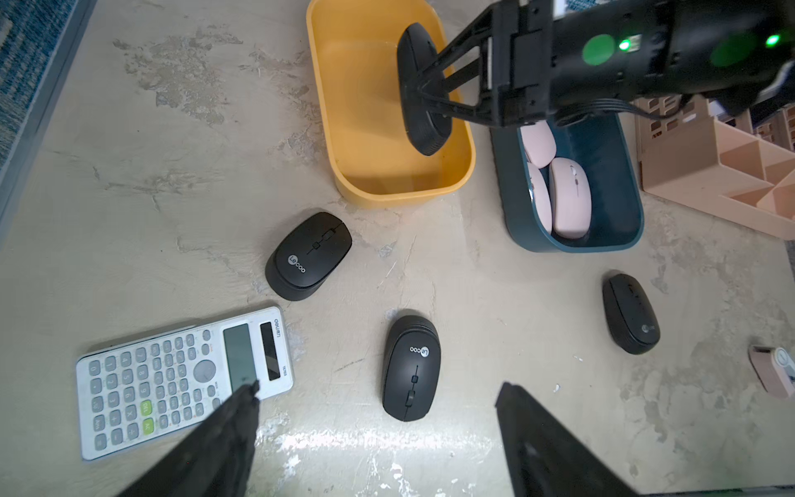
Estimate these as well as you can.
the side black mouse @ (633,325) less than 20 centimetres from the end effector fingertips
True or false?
False.
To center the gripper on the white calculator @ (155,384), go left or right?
left
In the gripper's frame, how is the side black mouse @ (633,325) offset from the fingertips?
Right by 31.5 centimetres, down by 16.0 centimetres, forward by 20.7 centimetres.
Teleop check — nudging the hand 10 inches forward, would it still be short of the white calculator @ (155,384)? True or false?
False.
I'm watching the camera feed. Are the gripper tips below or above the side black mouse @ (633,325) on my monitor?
Below.
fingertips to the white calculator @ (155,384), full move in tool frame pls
Left by 20.0 centimetres, down by 12.5 centimetres, forward by 10.1 centimetres.
